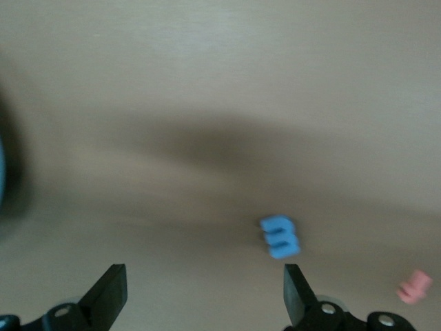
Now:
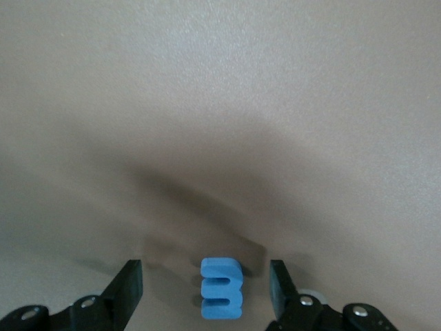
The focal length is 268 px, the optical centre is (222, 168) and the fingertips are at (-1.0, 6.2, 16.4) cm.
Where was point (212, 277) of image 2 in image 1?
[272, 231]
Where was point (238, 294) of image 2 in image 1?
[293, 237]
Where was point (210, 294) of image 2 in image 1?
[274, 242]
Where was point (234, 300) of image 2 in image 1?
[292, 242]
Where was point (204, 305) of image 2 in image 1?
[271, 249]
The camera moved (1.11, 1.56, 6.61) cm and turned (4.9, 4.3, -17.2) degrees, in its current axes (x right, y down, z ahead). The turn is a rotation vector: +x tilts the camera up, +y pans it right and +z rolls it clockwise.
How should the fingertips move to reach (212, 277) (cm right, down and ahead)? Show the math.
In image 1: (272, 231)
Lens distortion: small
Corrected for the turn = (272, 231) rotated by (-4.9, -4.3, 17.2) degrees = (228, 264)
Shift in x = 228 - 212 = 16 px
Pixels from centre = 228 - 222 = 6 px
Depth = (focal length · move right - pixels from centre · move ahead) / shift = (268 · 1.11 - 6 · 6.61) / 16 = (297.48 - 39.66) / 16 = 257.82 / 16 = 16.1 cm
Right of the camera = (x - centre x) · depth / focal length = (212 - 222) · 16.1 / 268 = -0.6 cm
Down from the camera = (y - centre y) · depth / focal length = (277 - 168) · 16.1 / 268 = 6.5 cm
Offset = (right, down, depth) - fingertips = (-0.6, 6.5, 16.1) - (-1.0, 6.2, 16.4) = (0.4, 0.3, -0.3) cm
Would the fingertips close on that exact spot? yes
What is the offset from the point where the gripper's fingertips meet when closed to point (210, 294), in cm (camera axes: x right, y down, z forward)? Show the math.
In image 1: (274, 242)
Lens distortion: small, but there's too little parallax to triangulate reliably
Depth by eye ≈ 15.1 cm
Right of the camera = (x - centre x) · depth / focal length = (210 - 222) · 15.1 / 268 = -0.7 cm
Down from the camera = (y - centre y) · depth / focal length = (294 - 168) · 15.1 / 268 = 7.1 cm
Offset = (right, down, depth) - fingertips = (-0.7, 7.1, 15.1) - (-1.0, 6.2, 16.4) = (0.3, 0.9, -1.3) cm
Would the fingertips close on that exact spot? yes
